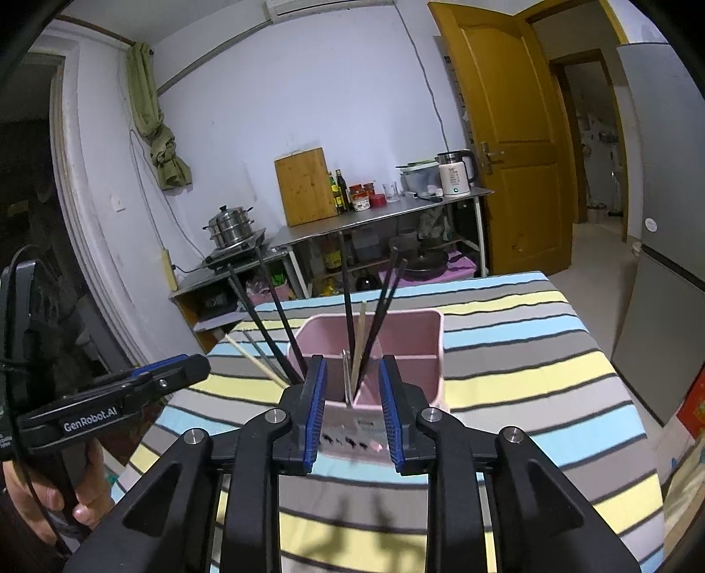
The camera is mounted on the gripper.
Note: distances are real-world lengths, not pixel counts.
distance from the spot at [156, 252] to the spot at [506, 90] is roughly 2.24 meters
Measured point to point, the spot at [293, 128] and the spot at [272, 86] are 0.35 meters apart.
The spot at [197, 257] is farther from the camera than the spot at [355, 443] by 1.38 meters.
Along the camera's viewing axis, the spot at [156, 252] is 1.22 meters out.
